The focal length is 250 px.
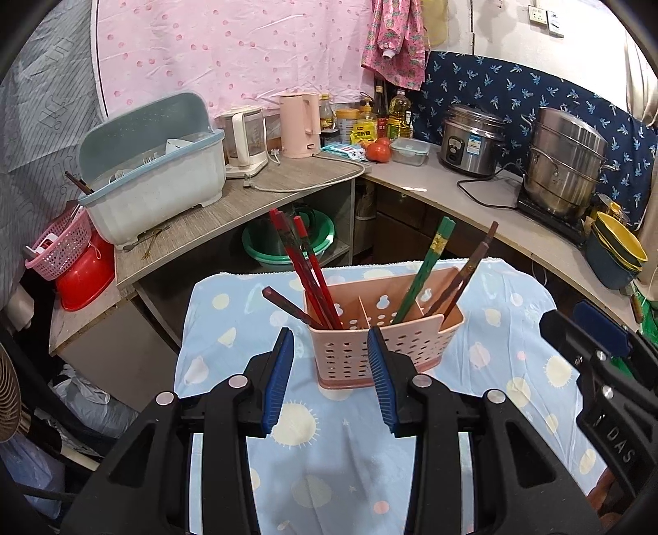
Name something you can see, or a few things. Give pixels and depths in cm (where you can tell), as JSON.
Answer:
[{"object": "green basin", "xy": [263, 240], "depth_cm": 88.5}, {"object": "pink perforated utensil holder", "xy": [413, 344], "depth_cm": 26.4}, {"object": "blue patterned cloth", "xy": [329, 453], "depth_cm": 25.3}, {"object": "steel steamer pot", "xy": [564, 165]}, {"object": "rice cooker", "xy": [473, 140], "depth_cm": 71.1}, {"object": "pink kettle", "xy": [300, 124], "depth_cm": 77.4}]

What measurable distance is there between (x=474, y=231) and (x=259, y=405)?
76.4 centimetres

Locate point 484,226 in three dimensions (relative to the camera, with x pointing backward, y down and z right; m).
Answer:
(-0.573, -0.107, 0.407)

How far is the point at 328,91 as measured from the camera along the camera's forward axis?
94.5 centimetres

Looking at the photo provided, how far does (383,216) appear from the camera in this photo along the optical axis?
99.6 centimetres

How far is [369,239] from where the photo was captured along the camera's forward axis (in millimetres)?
1116

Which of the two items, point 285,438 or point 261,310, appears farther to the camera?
point 261,310

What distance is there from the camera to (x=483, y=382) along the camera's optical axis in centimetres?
30.1

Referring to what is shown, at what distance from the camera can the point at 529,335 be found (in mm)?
335

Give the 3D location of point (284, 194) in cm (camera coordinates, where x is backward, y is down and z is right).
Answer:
(-63.5, -19.0, -11.8)

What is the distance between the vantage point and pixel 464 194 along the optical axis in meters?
0.700

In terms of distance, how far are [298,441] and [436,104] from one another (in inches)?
53.99

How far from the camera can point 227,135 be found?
26.81 inches

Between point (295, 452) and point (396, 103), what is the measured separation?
3.858 ft

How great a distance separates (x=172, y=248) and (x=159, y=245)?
5.0 centimetres

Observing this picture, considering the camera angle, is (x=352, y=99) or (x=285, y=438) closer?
(x=285, y=438)

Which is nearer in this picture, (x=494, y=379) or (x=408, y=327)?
(x=408, y=327)

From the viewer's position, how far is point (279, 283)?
45.4 cm
